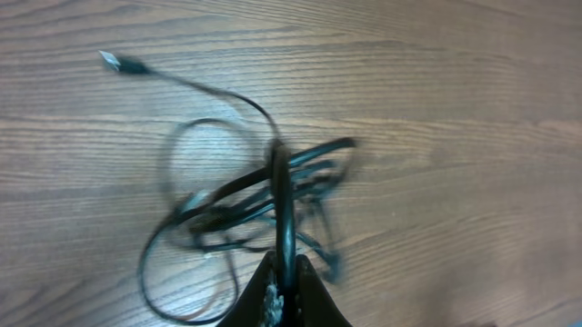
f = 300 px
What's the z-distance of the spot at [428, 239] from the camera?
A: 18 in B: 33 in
A: 18 in
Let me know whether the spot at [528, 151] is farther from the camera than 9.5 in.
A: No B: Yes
B: Yes
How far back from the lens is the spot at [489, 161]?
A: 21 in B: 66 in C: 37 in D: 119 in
A: 21 in
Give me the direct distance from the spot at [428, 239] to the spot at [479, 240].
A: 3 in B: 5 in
B: 5 in
